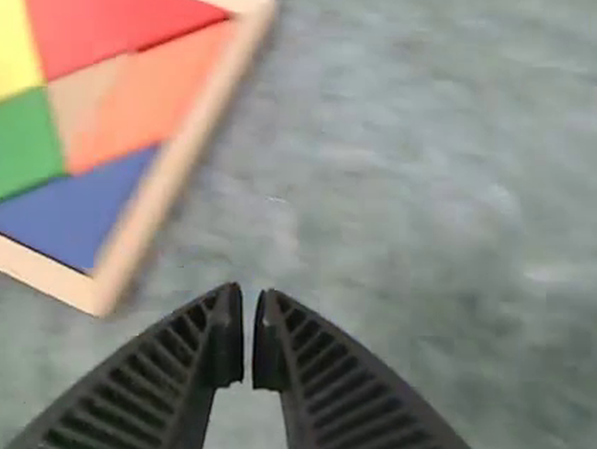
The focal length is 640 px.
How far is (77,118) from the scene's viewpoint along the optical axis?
213mm

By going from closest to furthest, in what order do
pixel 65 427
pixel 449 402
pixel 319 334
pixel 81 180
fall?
pixel 65 427
pixel 319 334
pixel 449 402
pixel 81 180

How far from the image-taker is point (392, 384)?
0.330 feet

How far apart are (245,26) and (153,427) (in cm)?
15.8

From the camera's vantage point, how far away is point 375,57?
0.709 feet

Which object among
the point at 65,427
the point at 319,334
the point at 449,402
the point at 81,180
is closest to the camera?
the point at 65,427

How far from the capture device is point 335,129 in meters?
0.210

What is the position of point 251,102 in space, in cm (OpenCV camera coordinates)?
(-1.6, -4.2, 21.6)

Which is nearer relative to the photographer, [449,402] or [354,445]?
[354,445]

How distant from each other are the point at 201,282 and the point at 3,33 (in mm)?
119

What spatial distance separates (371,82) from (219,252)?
0.076 m

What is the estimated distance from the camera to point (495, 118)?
20.5cm

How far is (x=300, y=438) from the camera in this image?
0.093 meters

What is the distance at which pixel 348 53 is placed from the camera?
218mm

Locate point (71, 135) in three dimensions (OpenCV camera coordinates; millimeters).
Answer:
(-76, -30, 211)

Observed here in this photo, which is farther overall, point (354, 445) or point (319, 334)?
point (319, 334)

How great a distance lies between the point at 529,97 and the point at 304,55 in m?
0.076

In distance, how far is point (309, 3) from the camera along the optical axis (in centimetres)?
22.5

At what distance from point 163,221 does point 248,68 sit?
0.061 meters

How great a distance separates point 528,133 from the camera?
0.665 ft

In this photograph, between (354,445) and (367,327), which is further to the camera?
(367,327)

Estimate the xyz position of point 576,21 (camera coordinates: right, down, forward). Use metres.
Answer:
(0.092, -0.067, 0.212)

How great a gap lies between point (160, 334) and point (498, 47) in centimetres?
15.6
